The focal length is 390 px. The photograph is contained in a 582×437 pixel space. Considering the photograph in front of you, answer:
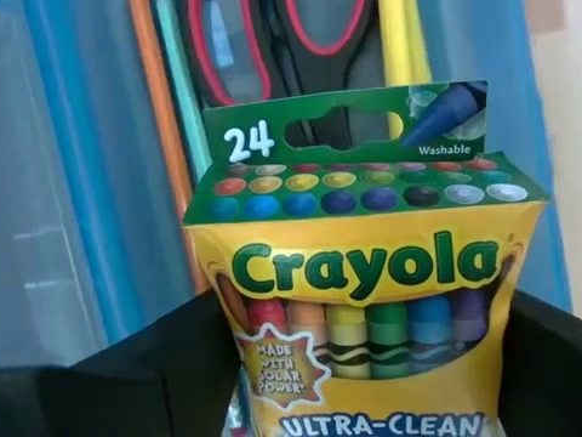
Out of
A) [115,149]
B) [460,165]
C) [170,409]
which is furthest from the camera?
[115,149]

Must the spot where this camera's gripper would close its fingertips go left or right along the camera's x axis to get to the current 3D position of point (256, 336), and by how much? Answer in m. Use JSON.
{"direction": "left", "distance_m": 0.024}

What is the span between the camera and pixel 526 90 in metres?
0.139

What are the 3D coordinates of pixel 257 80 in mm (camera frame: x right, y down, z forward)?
(-12, -50, 145)

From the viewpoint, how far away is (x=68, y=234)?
0.161 meters

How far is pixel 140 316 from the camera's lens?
0.139m

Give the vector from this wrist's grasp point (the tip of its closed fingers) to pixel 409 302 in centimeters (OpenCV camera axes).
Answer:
(0.5, -0.5, -3.8)

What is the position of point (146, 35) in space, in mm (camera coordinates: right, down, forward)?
(-51, -65, 143)

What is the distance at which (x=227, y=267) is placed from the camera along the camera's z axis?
7.3cm

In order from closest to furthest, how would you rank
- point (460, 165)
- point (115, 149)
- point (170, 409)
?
point (170, 409), point (460, 165), point (115, 149)

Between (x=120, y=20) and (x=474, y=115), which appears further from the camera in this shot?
(x=120, y=20)

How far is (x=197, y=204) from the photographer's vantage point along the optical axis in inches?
3.12

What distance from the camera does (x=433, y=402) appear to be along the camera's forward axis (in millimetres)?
75

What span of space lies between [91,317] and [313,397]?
4.77 inches

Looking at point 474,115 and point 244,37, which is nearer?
point 474,115

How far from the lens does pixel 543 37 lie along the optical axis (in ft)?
0.455

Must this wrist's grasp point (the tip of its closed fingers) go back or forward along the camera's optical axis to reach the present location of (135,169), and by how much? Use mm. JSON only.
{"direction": "forward", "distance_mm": 39}

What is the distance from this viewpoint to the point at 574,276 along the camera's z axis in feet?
0.472

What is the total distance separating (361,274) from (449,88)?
0.049m

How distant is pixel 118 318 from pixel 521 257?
0.119 meters

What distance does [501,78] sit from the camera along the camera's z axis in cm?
13.8

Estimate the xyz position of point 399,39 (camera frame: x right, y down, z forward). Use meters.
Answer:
(0.037, -0.060, 0.131)

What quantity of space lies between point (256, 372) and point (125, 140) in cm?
10.5

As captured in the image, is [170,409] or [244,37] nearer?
[170,409]

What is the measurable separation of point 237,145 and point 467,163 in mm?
53

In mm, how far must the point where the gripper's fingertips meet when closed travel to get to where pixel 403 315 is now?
37
